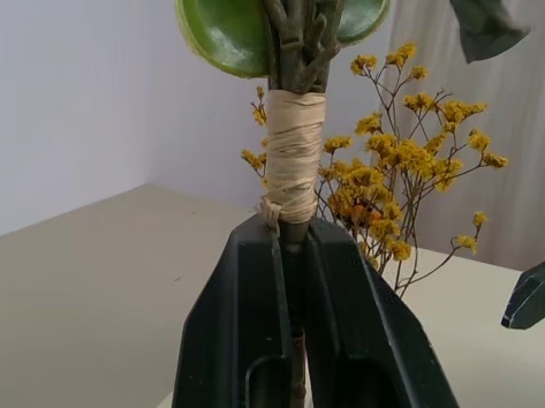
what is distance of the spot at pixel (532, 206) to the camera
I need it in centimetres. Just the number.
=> 132.8
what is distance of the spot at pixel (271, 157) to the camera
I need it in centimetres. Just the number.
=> 8.9
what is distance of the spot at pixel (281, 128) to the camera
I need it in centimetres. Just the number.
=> 8.7
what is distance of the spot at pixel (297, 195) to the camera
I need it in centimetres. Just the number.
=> 8.8
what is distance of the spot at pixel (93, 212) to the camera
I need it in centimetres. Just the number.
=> 78.3
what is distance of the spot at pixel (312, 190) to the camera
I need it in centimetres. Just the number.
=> 9.0
